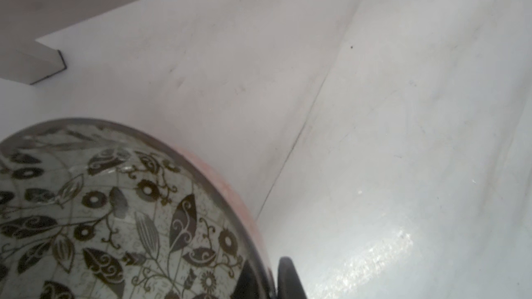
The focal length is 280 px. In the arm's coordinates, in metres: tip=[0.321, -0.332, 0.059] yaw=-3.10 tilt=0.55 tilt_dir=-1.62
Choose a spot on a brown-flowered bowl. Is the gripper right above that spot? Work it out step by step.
Brown-flowered bowl: at (98, 244)
Going straight down, the gripper lands at: (261, 230)
Error right in the picture ~ -0.071 m
Error up in the picture ~ 0.002 m
Picture right, in the arm's axes = (cos(yaw), sin(yaw)) = (cos(-3.10), sin(-3.10)) = (-0.999, -0.042)
Picture up, in the arm's axes = (-sin(yaw), cos(yaw)) = (0.042, -0.999)
Move = error right * picture right + error up * picture up = -0.071 * (-0.999, -0.042) + 0.002 * (0.042, -0.999) = (0.071, 0.001) m
New position = tip + move = (0.321, -0.332) + (0.071, 0.001) = (0.392, -0.331) m
Length of the move = sqrt(0.071**2 + 0.001**2) = 0.071 m
Lined up (within 0.02 m)? 0.071 >= 0.02, so no
